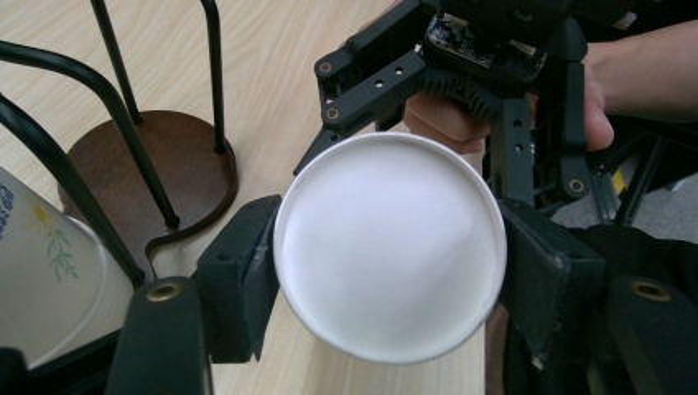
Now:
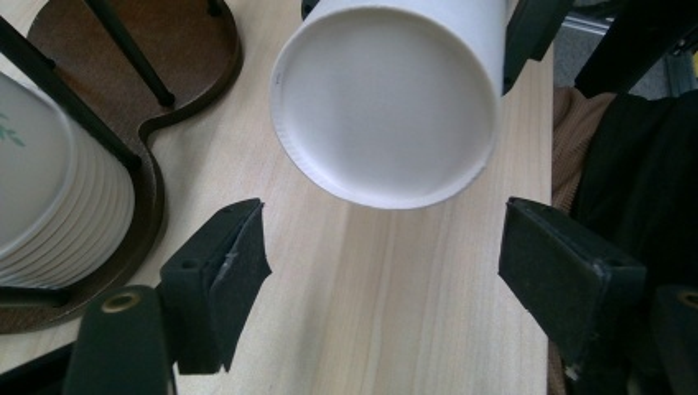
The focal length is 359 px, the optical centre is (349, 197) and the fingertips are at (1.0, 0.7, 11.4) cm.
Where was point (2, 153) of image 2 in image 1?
[63, 286]
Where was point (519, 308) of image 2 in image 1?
out of view
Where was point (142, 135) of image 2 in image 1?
[147, 251]
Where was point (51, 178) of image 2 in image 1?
[86, 301]
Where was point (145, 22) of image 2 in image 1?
[162, 155]
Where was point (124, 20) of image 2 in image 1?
[149, 153]
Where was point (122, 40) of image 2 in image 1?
[146, 170]
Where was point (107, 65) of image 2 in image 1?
[126, 189]
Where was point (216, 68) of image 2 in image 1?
[217, 196]
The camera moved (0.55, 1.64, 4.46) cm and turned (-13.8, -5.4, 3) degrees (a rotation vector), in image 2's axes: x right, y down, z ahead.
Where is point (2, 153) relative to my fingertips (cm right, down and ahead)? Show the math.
In image 1: (63, 286)
Lens distortion: small
Without the rotation = (63, 286) rotated by (13.8, 5.4, -3) degrees = (125, 207)
Shift in x = 125 - 2 = 123 px
Pixels from centre = 125 - 349 = -224 px
Depth = (focal length × move right - pixels from centre × move ahead) / shift = (359 × 0.55 - (-224) × 4.46) / 123 = (197.45 - (-999.04)) / 123 = 1196.49 / 123 = 9.7 cm
Right of the camera = (x - centre x) × depth / focal length = (2 - 349) × 9.7 / 359 = -9.4 cm
Down from the camera = (y - centre y) × depth / focal length = (153 - 197) × 9.7 / 359 = -1.2 cm
From the fingertips = (right, down, depth) - fingertips = (-9.4, -1.2, 9.7) - (1.0, 0.7, 11.4) = (-10.4, -1.9, -1.7) cm
Is that point where the fingertips would close? no
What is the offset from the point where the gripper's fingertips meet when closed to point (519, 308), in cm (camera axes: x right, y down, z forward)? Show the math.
In image 1: out of view, so can't triangulate
Estimated depth ≈ 17.7 cm
Right of the camera = (x - centre x) × depth / focal length = (519 - 349) × 17.7 / 359 = 8.4 cm
Down from the camera = (y - centre y) × depth / focal length = (308 - 197) × 17.7 / 359 = 5.5 cm
From the fingertips = (right, down, depth) - fingertips = (8.4, 5.5, 17.7) - (1.0, 0.7, 11.4) = (7.4, 4.8, 6.3) cm
Is that point where the fingertips would close? no
